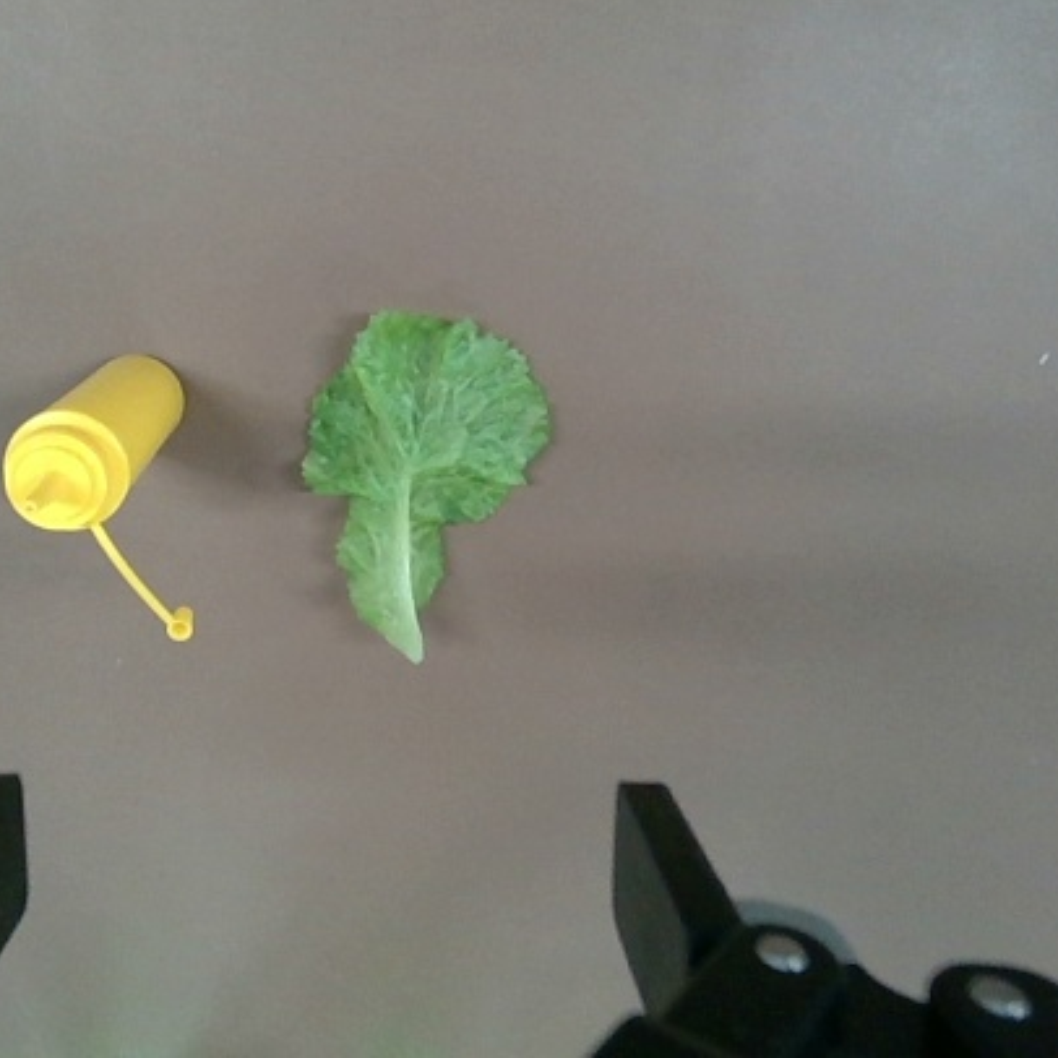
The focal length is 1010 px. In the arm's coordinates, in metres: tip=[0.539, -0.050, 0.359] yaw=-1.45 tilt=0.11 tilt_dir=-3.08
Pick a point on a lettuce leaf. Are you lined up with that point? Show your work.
Lettuce leaf: at (420, 446)
Spot straight below the gripper: (370, 406)
Error right in the picture ≈ 0.025 m
Error up in the picture ≈ -0.021 m
Picture right, in the arm's axes = (cos(yaw), sin(yaw)) = (cos(-1.45), sin(-1.45)) = (0.121, -0.993)
Picture up, in the arm's axes = (-sin(yaw), cos(yaw)) = (0.993, 0.121)
Move = error right × picture right + error up × picture up = 0.025 × (0.121, -0.993) + (-0.021) × (0.993, 0.121) = (-0.018, -0.027) m
Goal = tip + move = (0.539, -0.050) + (-0.018, -0.027) = (0.521, -0.077) m
Length of the move = √((-0.018)² + (-0.027)²) = 0.032 m
Lined up (within 0.02 m)? 0.032 ≥ 0.02, so no
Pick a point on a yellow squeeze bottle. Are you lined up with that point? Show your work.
Yellow squeeze bottle: at (89, 441)
Spot straight below the gripper: (370, 406)
Error right in the picture ≈ -0.101 m
Error up in the picture ≈ 0.010 m, after correcting for the viewing angle (in raw pixels, the point is below the landing spot)
Picture right, in the arm's axes = (cos(yaw), sin(yaw)) = (cos(-1.45), sin(-1.45)) = (0.121, -0.993)
Picture up, in the arm's axes = (-sin(yaw), cos(yaw)) = (0.993, 0.121)
Move = error right × picture right + error up × picture up = -0.101 × (0.121, -0.993) + 0.010 × (0.993, 0.121) = (-0.002, 0.102) m
Goal = tip + move = (0.539, -0.050) + (-0.002, 0.102) = (0.537, 0.052) m
Length of the move = √((-0.002)² + 0.102²) = 0.102 m
Lined up (within 0.02 m)? 0.102 ≥ 0.02, so no
